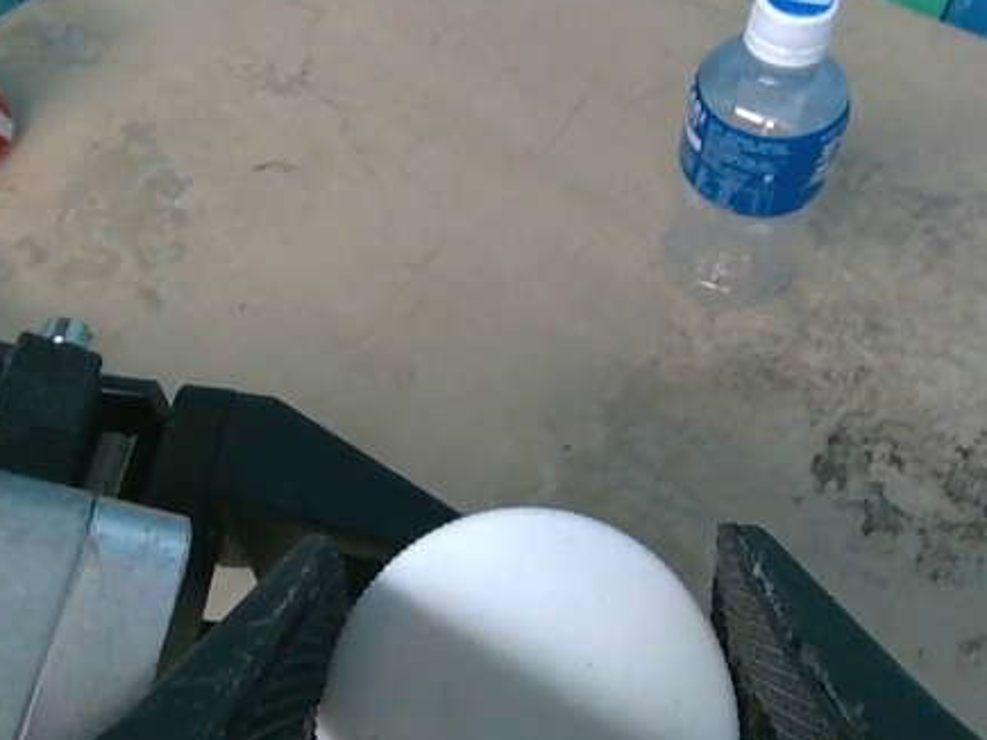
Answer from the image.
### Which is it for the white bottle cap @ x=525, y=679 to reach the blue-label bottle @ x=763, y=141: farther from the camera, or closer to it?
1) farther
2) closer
1

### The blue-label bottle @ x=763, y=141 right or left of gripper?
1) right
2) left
1

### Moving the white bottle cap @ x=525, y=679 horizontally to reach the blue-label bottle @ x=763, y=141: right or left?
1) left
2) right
2

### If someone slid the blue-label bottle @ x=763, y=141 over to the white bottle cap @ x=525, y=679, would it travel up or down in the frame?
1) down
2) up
1

